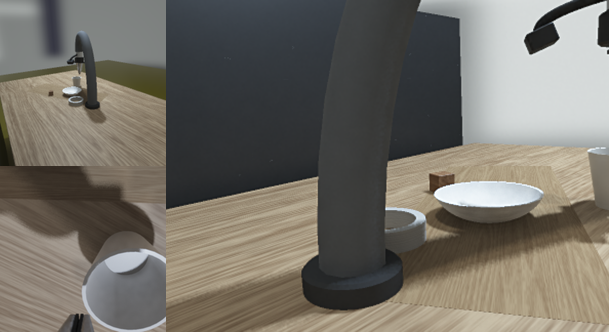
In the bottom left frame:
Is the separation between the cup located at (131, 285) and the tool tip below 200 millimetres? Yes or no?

Yes.

